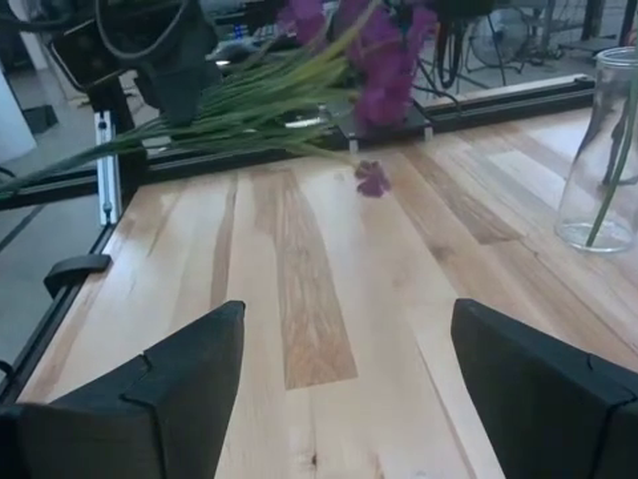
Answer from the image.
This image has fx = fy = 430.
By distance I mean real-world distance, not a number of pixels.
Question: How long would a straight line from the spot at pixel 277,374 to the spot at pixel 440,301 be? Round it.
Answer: approx 0.13 m

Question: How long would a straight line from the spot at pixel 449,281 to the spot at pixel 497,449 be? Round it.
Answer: approx 0.26 m

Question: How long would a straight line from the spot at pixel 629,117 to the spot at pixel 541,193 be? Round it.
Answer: approx 0.14 m

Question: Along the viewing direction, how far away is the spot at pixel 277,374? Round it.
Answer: Roughly 0.28 m.

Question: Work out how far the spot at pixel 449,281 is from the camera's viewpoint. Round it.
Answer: Depth: 0.34 m.

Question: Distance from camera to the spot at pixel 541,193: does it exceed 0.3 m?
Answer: yes

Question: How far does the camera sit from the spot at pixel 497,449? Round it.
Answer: The depth is 0.09 m.

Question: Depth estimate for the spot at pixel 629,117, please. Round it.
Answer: Roughly 0.30 m.

